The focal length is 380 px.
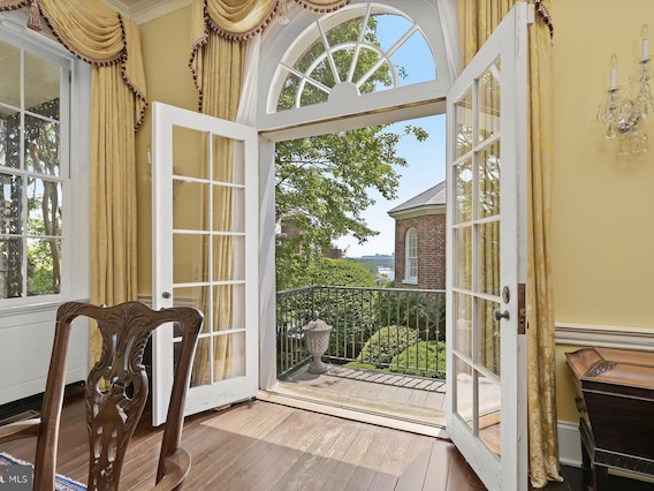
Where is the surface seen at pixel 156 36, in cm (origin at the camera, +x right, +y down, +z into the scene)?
(-153, -187, 335)

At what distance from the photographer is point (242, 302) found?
290 centimetres

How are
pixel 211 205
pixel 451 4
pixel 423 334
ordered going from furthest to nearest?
pixel 423 334 → pixel 211 205 → pixel 451 4

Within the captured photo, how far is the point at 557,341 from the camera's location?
2.06m

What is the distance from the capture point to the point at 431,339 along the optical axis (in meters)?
5.68

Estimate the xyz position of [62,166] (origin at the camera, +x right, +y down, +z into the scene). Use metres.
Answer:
(-2.22, -0.66, 3.13)

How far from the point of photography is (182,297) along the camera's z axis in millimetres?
2833

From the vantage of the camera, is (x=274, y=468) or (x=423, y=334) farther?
(x=423, y=334)

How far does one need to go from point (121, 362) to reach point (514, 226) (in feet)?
5.03

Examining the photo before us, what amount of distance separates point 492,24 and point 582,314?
5.40 ft

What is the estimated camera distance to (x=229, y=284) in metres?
2.84

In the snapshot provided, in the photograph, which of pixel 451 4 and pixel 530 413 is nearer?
pixel 530 413

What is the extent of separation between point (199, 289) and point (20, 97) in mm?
2063

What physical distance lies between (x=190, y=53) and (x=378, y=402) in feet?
10.6

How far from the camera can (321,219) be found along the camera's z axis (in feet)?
19.8

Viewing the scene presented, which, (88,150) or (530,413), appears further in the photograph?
(88,150)

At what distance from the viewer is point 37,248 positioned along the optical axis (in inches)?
116

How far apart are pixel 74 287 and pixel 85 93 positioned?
1667mm

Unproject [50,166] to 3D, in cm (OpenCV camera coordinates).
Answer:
(-227, -65, 305)

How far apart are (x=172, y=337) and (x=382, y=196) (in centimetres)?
490

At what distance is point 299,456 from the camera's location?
211 cm

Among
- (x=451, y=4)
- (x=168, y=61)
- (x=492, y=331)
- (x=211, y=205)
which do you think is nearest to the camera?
(x=492, y=331)

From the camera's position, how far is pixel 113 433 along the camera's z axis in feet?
3.22
